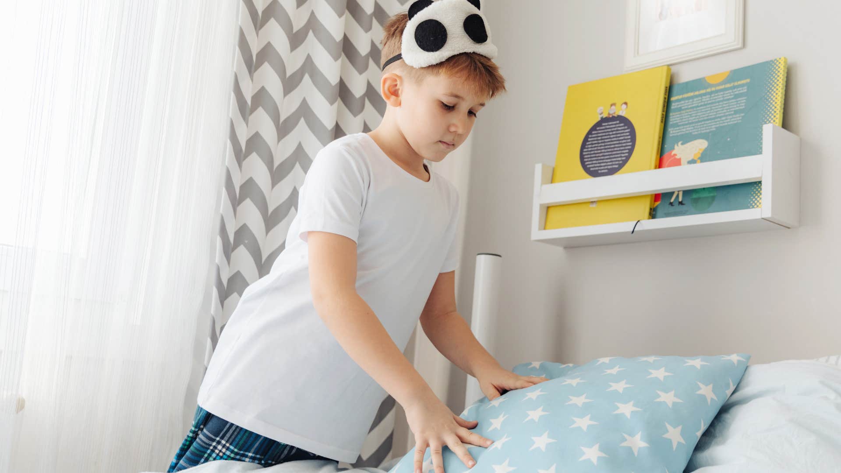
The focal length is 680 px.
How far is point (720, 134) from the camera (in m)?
1.319
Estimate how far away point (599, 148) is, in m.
1.469
